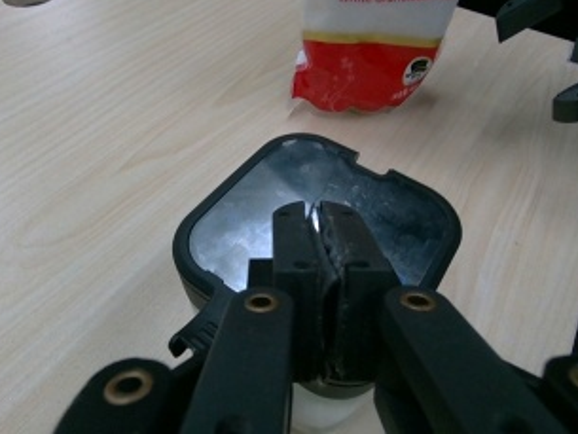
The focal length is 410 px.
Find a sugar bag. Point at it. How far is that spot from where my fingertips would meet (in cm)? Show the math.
Where the fingertips would meet: at (315, 234), depth ≈ 11.4 cm
Sugar bag: at (372, 36), depth ≈ 24.5 cm
Ahead = object depth − fingertip depth = 24.5 − 11.4 = 13.1 cm
Right of the fingertips ≈ 4.5 cm
Down from the fingertips ≈ -10.9 cm
Distance = √(ahead² + right² + down²) = √(13.1² + 4.5² + (-10.9)²) = 17.6 cm
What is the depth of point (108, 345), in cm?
18.7
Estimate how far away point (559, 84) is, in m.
0.342
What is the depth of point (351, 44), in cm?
24.8
